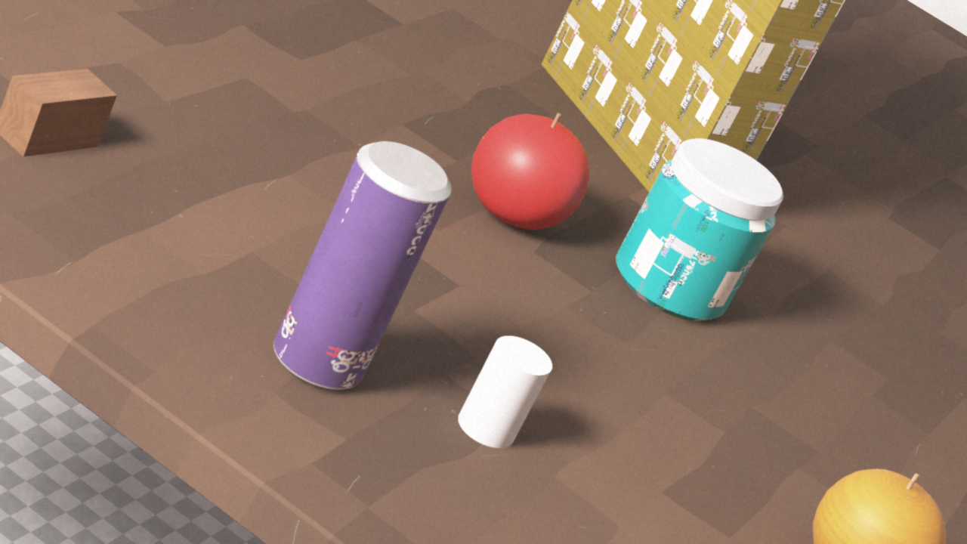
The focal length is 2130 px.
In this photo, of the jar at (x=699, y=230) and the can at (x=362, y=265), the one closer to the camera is the can.
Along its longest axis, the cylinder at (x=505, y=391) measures 2.4 in.
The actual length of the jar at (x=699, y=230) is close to 4.7 in.
